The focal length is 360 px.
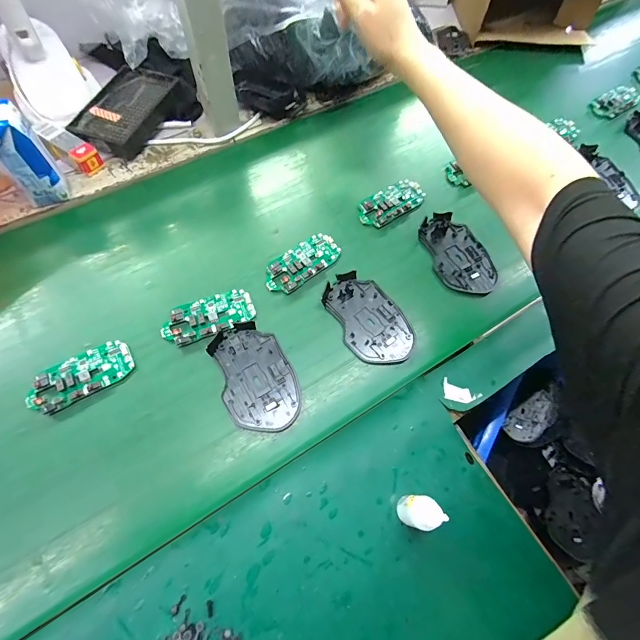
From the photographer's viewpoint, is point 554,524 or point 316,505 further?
point 554,524

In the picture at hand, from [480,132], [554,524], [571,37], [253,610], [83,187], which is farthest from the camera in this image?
[571,37]

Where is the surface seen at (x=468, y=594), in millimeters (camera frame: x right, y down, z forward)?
(123, 228, 303)

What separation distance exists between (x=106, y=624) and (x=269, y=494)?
15.1 centimetres

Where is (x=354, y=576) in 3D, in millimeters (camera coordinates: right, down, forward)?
(28, 214, 304)

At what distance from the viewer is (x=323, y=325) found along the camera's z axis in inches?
15.91

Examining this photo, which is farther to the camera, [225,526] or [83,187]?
[83,187]

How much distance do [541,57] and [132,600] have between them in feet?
3.092

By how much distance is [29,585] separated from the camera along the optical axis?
0.963ft

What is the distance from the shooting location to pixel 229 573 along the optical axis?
299 mm

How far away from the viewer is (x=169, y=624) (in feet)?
0.928

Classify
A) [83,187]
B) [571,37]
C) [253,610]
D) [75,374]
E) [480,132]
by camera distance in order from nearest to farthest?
[253,610], [480,132], [75,374], [83,187], [571,37]

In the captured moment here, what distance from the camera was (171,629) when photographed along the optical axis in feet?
0.921

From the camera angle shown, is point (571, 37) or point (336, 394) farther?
point (571, 37)

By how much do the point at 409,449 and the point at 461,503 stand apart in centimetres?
6.4

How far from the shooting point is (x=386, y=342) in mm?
397

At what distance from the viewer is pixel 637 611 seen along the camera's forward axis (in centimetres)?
17.9

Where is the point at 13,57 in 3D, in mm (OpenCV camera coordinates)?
(-396, -339, 469)

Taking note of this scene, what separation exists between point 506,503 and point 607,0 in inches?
42.44

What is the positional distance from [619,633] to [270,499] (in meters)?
0.240

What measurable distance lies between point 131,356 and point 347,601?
0.300m

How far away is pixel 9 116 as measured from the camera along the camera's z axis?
369 mm

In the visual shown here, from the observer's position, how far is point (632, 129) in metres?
0.572
